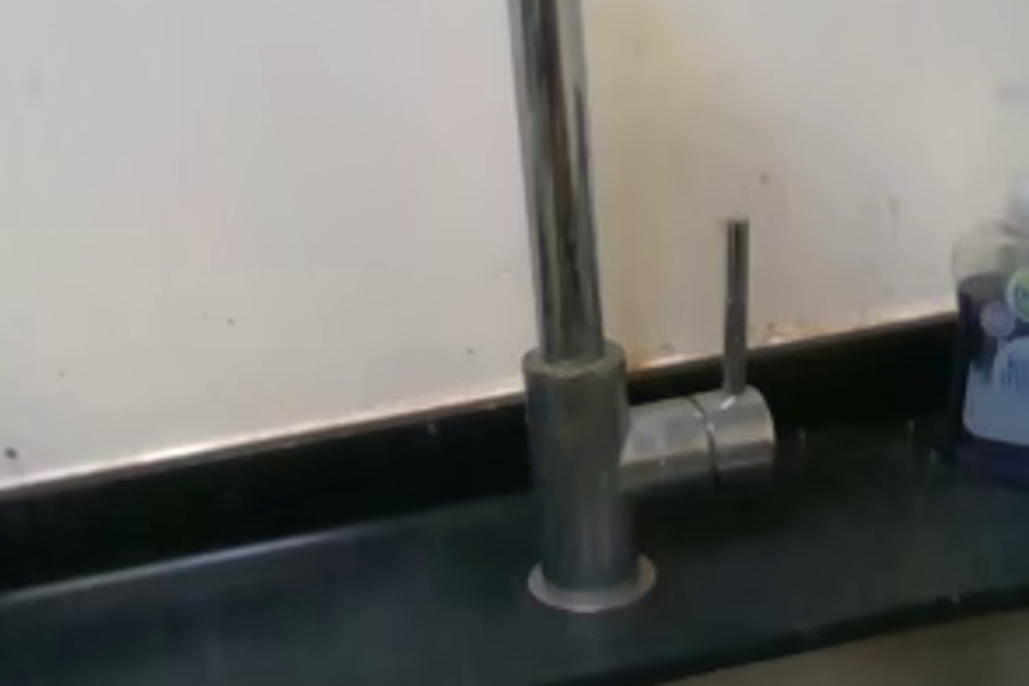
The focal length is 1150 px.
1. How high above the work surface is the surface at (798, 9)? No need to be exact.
About 0.19 m
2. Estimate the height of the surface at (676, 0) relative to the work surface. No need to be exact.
About 0.20 m
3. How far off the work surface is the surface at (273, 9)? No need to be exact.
About 0.22 m
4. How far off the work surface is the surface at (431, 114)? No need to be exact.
About 0.17 m
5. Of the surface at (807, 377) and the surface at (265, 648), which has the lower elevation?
The surface at (265, 648)
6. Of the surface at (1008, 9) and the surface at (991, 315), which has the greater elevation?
The surface at (1008, 9)
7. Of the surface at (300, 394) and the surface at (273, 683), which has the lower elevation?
The surface at (273, 683)
